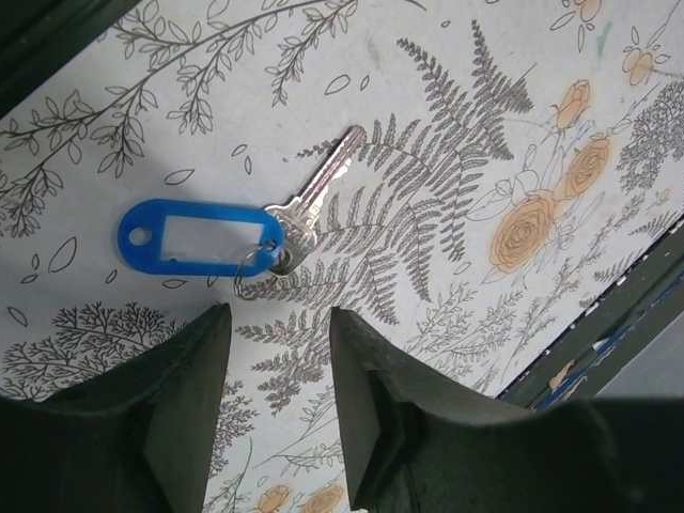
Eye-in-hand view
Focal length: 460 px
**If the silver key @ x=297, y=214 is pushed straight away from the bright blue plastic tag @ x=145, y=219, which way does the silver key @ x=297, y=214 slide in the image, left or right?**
right

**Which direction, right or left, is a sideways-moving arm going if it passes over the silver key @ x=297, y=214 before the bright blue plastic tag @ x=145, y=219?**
left

